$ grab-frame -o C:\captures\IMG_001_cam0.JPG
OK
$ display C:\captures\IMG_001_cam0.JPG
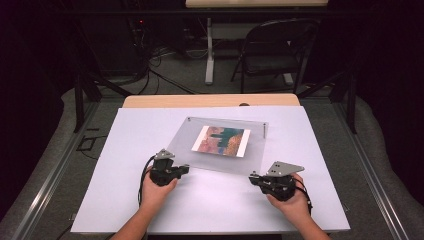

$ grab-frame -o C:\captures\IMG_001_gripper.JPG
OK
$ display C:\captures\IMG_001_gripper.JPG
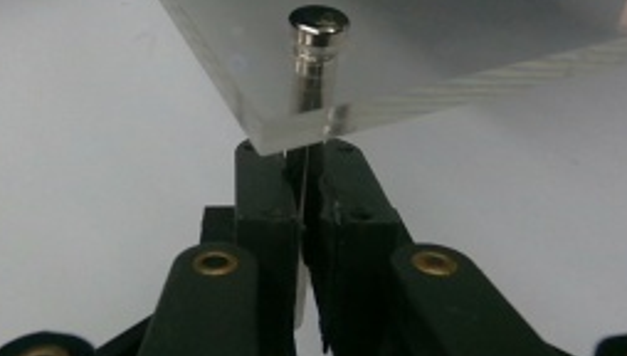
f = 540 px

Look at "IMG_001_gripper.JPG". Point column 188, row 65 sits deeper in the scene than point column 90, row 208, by 0.040 m.
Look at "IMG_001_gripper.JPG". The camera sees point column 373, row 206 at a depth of 0.079 m.
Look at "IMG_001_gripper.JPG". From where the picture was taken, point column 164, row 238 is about 0.160 m away.
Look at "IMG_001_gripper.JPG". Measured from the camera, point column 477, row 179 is 0.179 m away.
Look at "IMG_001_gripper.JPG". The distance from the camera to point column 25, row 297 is 0.146 m.
